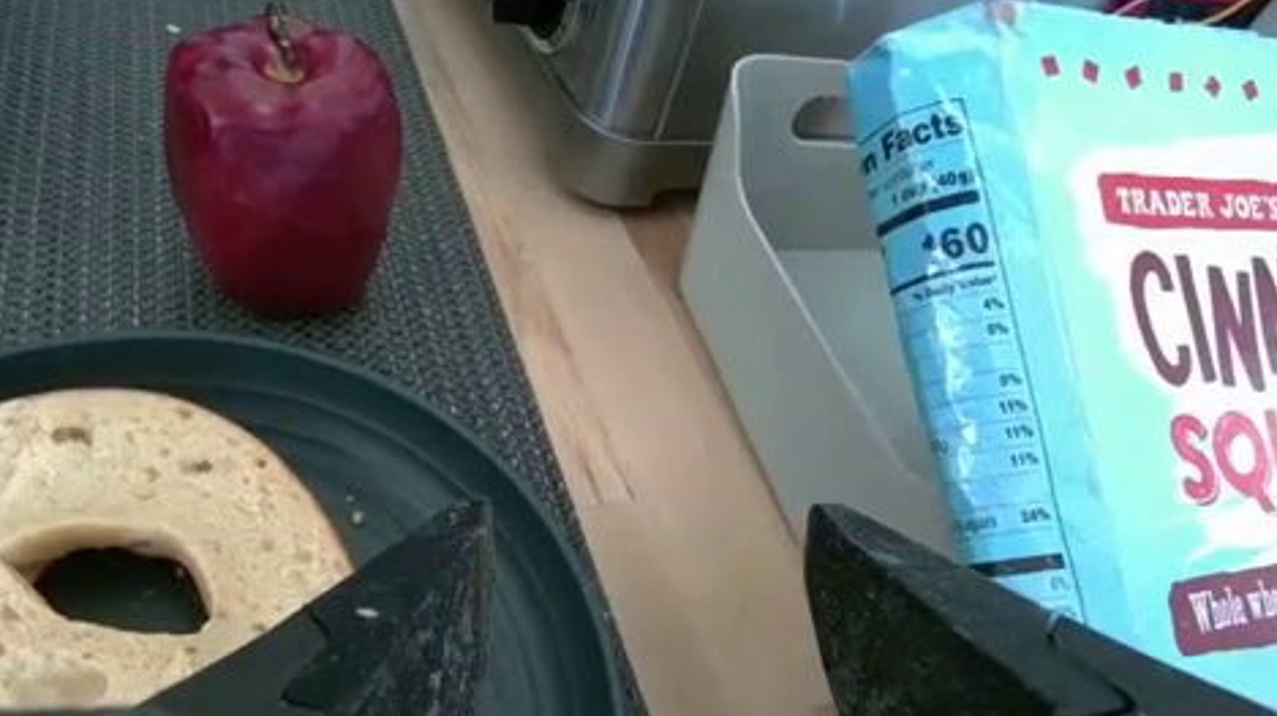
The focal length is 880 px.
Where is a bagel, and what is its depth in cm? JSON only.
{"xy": [20, 480], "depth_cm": 18.6}
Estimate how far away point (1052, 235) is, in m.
0.151
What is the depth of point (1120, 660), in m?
0.066
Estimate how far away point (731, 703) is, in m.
0.220
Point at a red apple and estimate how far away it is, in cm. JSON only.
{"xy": [279, 112], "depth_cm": 21.8}
